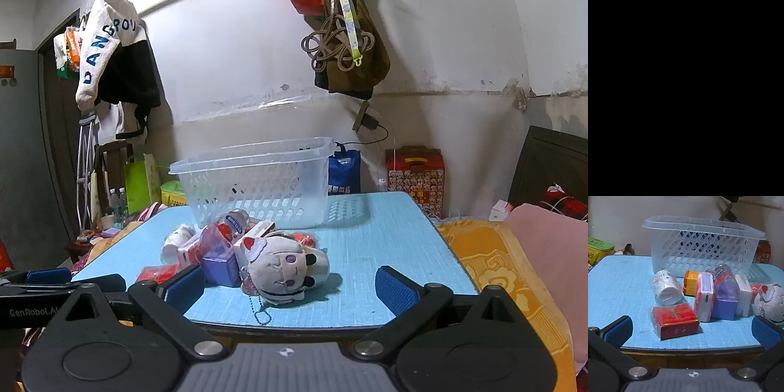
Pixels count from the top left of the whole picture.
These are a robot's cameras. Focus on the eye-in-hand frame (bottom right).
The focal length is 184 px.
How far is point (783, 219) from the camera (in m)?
1.18
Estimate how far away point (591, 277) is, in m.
0.39
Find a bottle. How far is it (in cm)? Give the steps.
Pixel: (723, 273)
Edge pixels: (714, 282), (737, 282)
Size in the image = 737 − 714 = 23 px
Actual size ≈ 3.7 cm
Distance from the camera = focal length × actual size / size in the image = 184 × 3.7 / 23 = 29.6 cm
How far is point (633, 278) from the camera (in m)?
0.41
